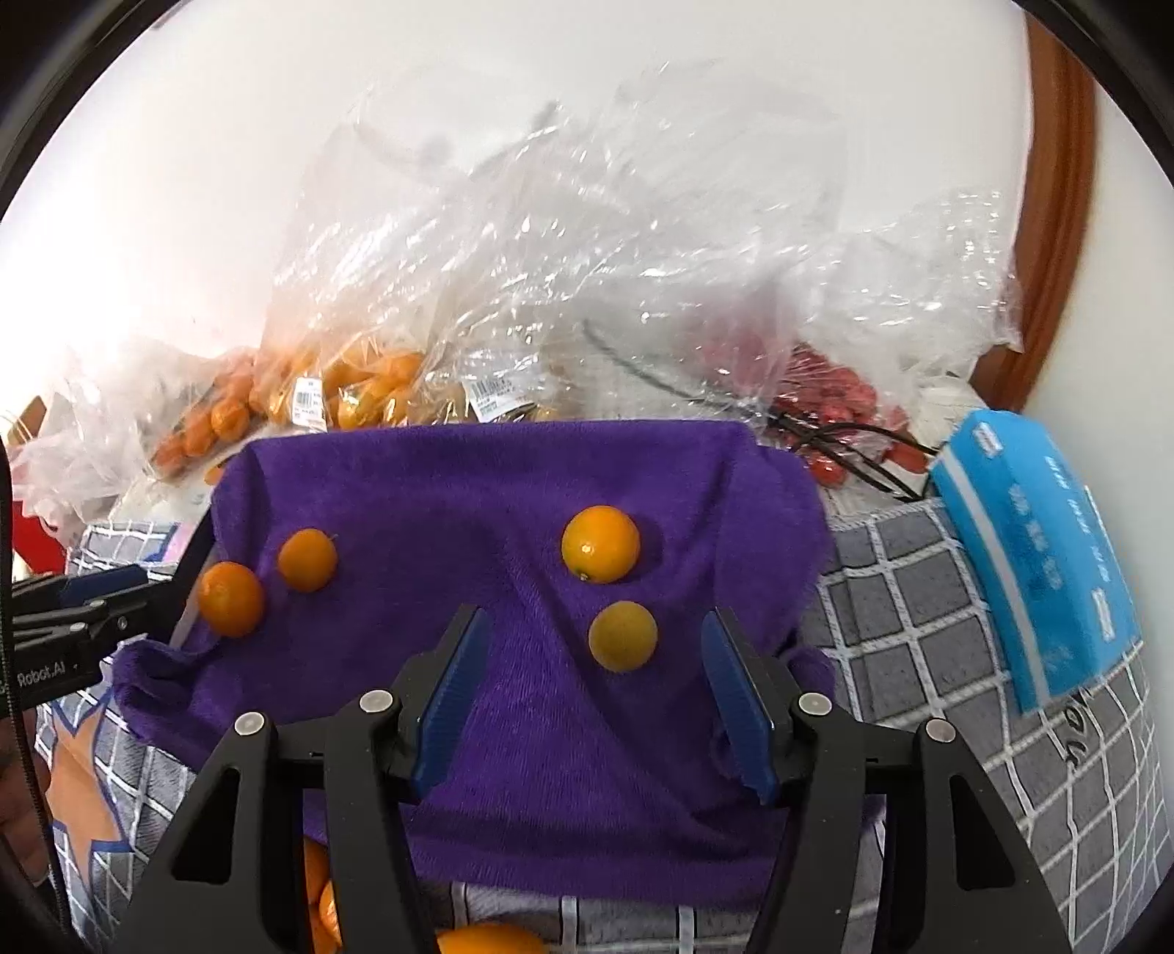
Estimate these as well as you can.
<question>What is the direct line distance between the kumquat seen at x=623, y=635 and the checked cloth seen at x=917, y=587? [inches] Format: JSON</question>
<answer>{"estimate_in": 6.0}</answer>
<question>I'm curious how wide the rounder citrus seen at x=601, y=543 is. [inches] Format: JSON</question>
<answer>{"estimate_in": 1.4}</answer>
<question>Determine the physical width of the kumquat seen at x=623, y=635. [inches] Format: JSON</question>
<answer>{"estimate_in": 1.1}</answer>
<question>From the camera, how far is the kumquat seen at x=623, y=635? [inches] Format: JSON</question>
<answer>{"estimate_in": 6.5}</answer>
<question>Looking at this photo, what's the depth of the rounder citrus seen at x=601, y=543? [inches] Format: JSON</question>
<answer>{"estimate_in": 7.5}</answer>
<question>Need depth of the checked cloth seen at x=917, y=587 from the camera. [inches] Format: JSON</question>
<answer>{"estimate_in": 7.2}</answer>
